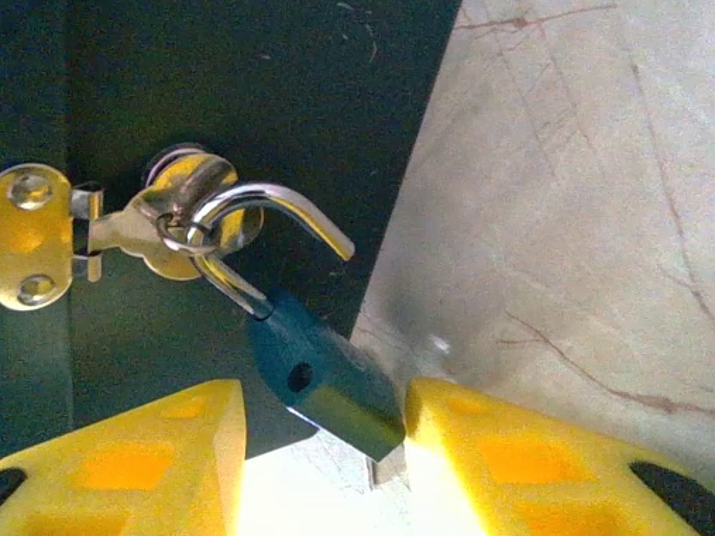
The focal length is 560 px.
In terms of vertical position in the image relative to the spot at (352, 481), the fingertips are further up.
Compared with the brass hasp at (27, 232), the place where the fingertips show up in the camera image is lower.
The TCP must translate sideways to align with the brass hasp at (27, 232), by 3.8 centimetres left.
